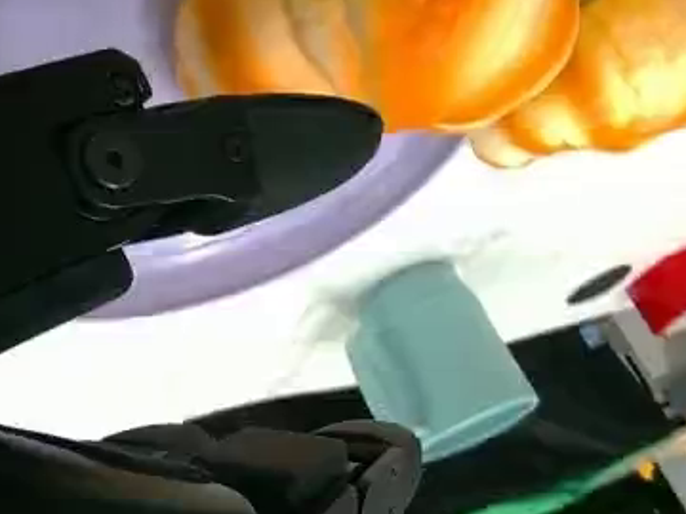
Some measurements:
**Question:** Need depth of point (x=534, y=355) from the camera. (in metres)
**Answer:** 1.022 m

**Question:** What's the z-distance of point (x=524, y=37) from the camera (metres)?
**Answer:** 0.189 m

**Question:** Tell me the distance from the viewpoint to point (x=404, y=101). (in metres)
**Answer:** 0.189 m

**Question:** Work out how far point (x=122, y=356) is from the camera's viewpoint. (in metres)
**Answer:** 0.375 m

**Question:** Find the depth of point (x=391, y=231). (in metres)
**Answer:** 0.388 m

